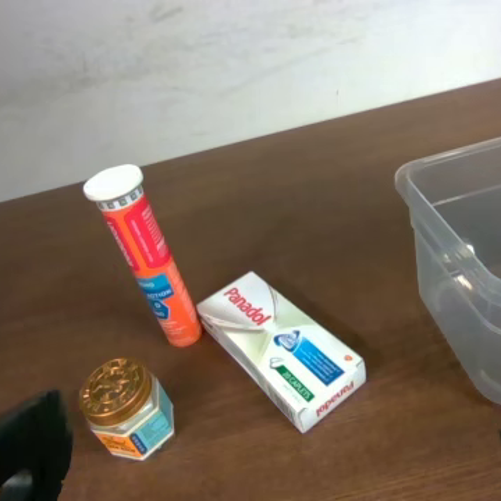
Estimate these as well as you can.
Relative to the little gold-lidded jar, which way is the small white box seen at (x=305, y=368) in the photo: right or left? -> right
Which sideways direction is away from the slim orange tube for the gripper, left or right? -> right
